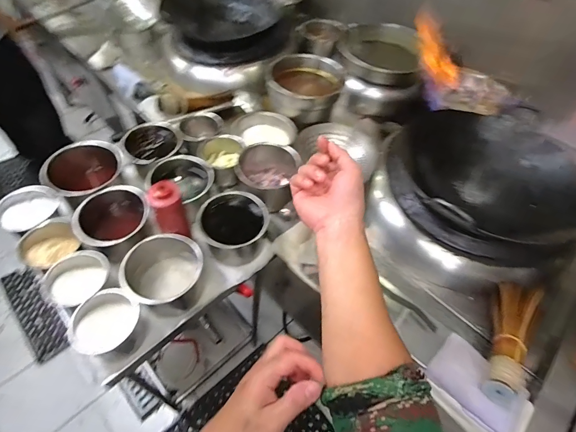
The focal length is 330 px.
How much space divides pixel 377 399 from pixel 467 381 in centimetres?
42.5

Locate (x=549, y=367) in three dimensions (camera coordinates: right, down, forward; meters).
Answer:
(0.538, 0.312, 0.715)

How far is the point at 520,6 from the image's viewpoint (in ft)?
3.609

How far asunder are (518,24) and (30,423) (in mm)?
2250

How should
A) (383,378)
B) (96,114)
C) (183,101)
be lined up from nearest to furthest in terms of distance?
1. (383,378)
2. (183,101)
3. (96,114)

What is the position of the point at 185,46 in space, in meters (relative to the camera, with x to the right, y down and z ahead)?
(-0.394, -0.643, 1.239)

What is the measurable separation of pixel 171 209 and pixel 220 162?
10.20 inches

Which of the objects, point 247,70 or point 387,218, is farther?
point 247,70

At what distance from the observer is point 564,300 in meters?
0.846

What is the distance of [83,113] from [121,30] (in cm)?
98.0

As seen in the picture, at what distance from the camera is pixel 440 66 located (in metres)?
0.975

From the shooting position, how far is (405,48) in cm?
132.9

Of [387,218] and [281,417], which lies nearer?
[281,417]

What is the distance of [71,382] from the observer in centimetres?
130.5

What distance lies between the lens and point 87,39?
1.350 metres

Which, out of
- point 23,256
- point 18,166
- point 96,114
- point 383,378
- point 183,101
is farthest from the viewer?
point 96,114

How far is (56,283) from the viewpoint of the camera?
2.193 ft

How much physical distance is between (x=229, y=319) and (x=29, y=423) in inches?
33.15

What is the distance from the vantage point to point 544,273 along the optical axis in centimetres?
77.6

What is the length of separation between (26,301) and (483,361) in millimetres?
1793

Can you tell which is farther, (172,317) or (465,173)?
(465,173)

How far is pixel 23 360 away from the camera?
4.370ft

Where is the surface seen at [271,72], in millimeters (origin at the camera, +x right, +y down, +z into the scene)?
(-51, -428, 987)
